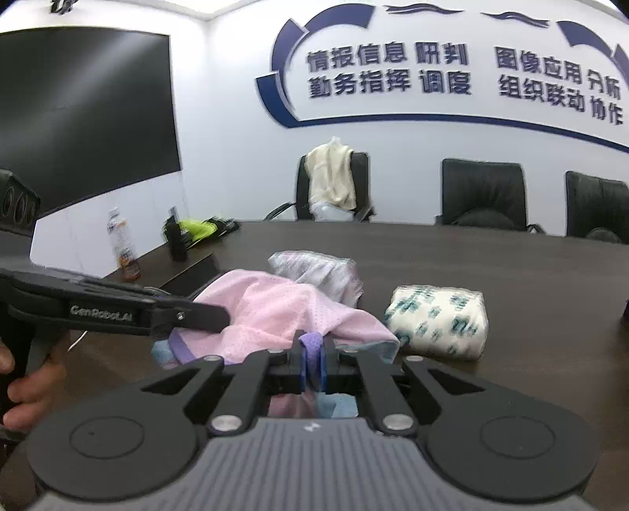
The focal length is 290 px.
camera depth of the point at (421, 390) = 0.2 ft
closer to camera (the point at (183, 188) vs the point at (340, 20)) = the point at (340, 20)
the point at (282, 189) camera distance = 9.4 ft
